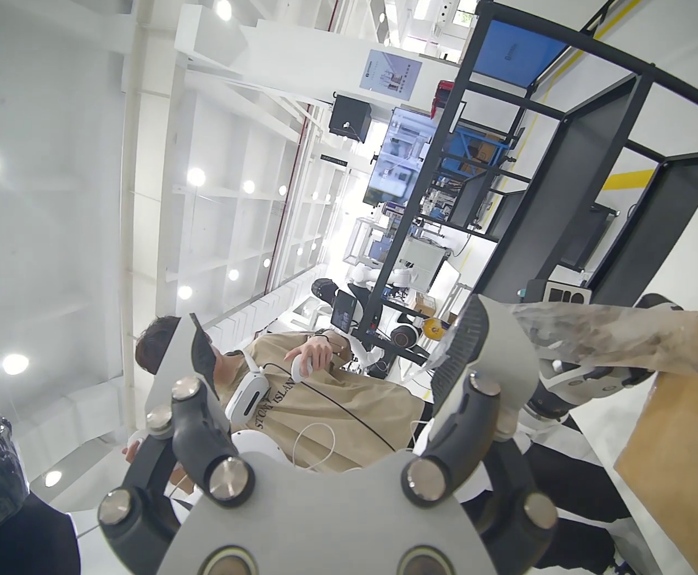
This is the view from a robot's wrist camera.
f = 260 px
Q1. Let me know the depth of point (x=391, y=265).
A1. 645 millimetres

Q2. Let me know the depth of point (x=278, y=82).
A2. 2830 millimetres

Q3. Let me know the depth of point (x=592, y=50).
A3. 417 millimetres

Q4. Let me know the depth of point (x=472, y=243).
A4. 2799 millimetres

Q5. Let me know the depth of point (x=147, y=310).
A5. 2731 millimetres

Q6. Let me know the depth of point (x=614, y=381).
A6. 227 millimetres

